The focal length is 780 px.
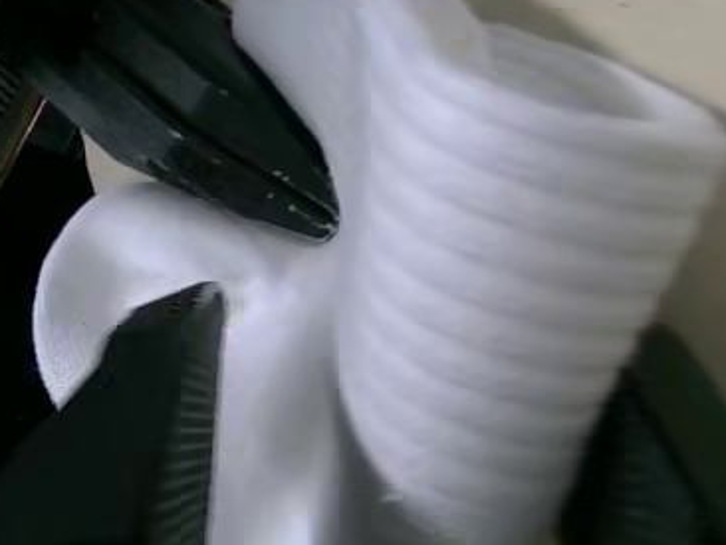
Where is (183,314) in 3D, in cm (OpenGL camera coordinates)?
(-1.8, -0.4, -7.5)

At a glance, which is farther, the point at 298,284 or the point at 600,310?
the point at 298,284

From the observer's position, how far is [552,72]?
80 millimetres

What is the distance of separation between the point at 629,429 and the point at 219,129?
78 millimetres

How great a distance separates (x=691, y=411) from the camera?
6.4cm

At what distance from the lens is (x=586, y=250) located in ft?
0.20

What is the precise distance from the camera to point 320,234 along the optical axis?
0.12 meters

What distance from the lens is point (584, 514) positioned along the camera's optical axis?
2.81 inches

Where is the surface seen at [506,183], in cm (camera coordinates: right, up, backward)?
(1.1, 0.7, -6.1)

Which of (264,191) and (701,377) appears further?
(264,191)

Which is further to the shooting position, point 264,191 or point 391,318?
point 264,191

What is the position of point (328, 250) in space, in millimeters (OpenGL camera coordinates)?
(-6, 3, -121)

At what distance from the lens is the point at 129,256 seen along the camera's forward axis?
135mm

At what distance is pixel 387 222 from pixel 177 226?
0.244ft

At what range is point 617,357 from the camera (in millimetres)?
68

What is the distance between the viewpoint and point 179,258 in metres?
0.13

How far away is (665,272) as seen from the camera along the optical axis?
2.64 inches

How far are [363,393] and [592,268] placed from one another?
23 millimetres

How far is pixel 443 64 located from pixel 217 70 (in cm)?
6.2

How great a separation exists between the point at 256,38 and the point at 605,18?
0.166 ft
